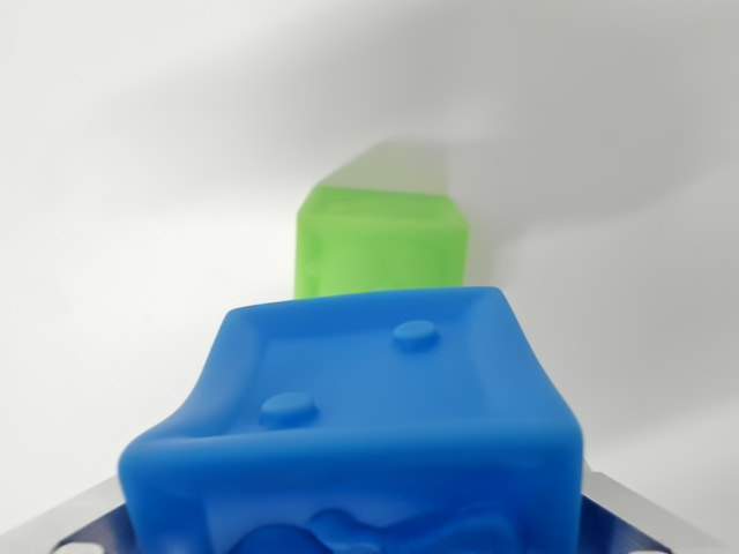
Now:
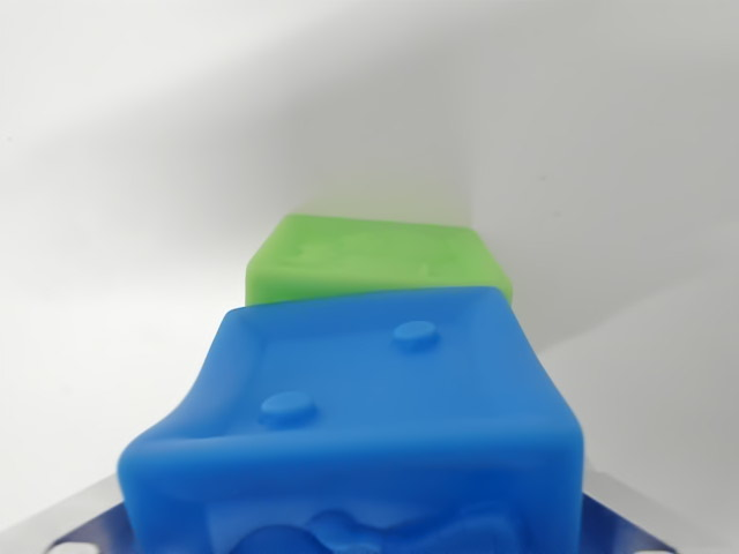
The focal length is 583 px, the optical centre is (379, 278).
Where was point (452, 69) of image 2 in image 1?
[433, 83]
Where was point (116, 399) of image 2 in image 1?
[186, 325]
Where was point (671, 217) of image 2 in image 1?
[591, 189]
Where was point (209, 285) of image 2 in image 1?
[258, 239]
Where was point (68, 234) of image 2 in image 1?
[157, 201]
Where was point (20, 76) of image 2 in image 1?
[127, 87]
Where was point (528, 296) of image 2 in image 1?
[489, 247]
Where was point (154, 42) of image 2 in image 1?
[223, 63]
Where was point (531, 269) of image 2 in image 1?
[492, 227]
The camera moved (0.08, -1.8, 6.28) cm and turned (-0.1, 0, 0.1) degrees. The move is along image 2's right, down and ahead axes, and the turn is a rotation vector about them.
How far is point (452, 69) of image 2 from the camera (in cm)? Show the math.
Match in image 1: (433, 83)
Lens distortion: small
Without the rotation = (433, 83) rotated by (0.1, 0, -0.1) degrees = (433, 82)
Shift in x = 433 - 452 = -19 px
Pixels from centre = 433 - 379 = 54 px
Depth = (focal length * move right - pixels from centre * move ahead) / shift = (583 * 0.08 - 54 * 6.28) / (-19) = (46.64 - 339.12) / (-19) = -292.48 / (-19) = 15.4 cm
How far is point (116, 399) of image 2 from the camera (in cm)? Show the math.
Match in image 1: (186, 325)
Lens distortion: small
Without the rotation = (186, 325) rotated by (0.1, 0, -0.1) degrees = (186, 324)
Shift in y = 324 - 399 = -75 px
Pixels from centre = 324 - 278 = 46 px
Depth = (focal length * move down - pixels from centre * move ahead) / shift = (583 * (-1.8) - 46 * 6.28) / (-75) = (-1049.4 - 288.88) / (-75) = -1338.28 / (-75) = 17.8 cm
